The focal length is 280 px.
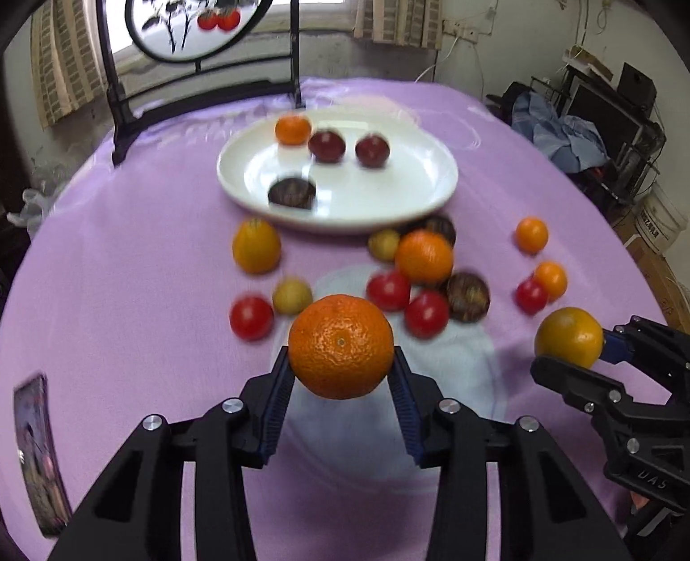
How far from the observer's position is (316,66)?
0.845 m

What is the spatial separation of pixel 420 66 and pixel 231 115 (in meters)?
0.959

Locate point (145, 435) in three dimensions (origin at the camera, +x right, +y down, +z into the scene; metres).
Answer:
(-0.057, 0.044, 0.054)

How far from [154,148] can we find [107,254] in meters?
0.241

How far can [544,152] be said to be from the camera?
2.446 ft

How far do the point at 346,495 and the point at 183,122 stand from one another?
58.0 centimetres

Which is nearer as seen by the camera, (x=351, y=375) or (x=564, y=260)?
(x=351, y=375)

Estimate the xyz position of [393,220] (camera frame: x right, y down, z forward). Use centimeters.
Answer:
(3.7, -4.5, 20.3)

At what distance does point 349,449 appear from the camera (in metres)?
0.137

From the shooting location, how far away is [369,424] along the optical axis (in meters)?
0.147

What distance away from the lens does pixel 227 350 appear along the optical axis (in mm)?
169

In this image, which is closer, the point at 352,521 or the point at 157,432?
the point at 157,432

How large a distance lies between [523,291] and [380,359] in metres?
0.161

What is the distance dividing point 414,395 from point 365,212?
18.9cm

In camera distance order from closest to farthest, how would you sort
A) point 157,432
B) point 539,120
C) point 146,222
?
point 157,432 → point 146,222 → point 539,120

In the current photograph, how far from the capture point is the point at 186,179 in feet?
0.914

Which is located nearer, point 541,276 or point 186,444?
point 186,444

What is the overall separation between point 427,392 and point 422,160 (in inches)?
11.63

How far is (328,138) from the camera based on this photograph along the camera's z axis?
10.53 inches

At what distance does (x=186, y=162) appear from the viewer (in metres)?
0.300

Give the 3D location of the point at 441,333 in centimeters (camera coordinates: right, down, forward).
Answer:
(7.0, 3.8, 18.6)

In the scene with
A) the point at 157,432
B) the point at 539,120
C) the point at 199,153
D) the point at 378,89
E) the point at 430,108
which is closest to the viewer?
the point at 157,432

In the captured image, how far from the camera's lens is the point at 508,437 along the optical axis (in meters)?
0.064
